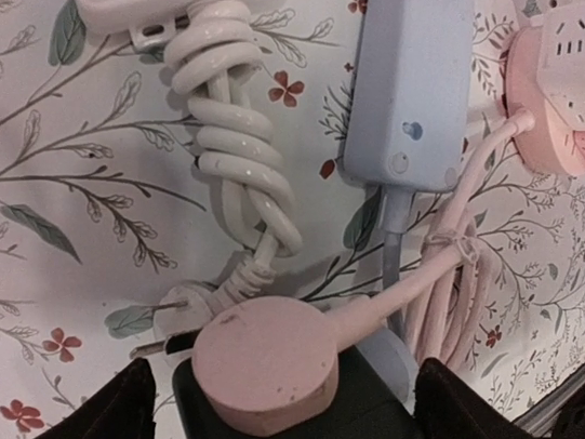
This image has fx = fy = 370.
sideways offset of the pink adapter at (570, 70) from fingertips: 14.3 centimeters to the right
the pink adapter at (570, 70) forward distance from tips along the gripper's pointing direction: 9.2 centimeters
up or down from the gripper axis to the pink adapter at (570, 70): up
